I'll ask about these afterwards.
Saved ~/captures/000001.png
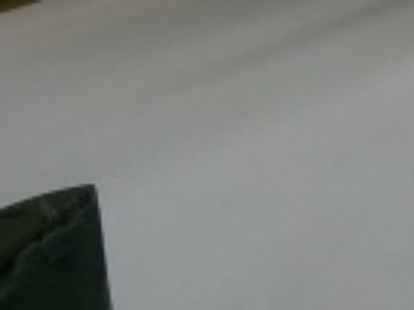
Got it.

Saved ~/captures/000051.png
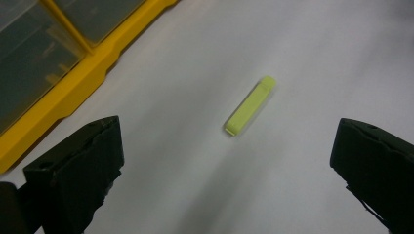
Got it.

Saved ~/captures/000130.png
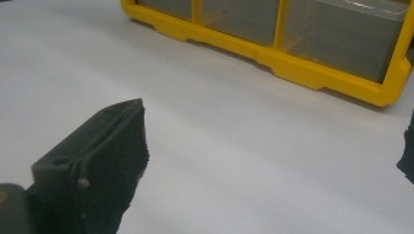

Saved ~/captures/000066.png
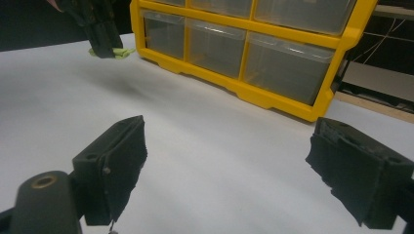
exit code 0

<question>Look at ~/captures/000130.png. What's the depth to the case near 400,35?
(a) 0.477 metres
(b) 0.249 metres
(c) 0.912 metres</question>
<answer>b</answer>
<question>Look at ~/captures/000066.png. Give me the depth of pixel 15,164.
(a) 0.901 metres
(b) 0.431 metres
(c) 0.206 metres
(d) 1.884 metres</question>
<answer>c</answer>
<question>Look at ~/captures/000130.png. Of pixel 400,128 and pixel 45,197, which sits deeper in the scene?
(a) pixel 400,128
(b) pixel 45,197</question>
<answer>a</answer>
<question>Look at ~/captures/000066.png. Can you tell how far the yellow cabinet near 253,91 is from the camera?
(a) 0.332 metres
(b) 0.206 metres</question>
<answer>a</answer>
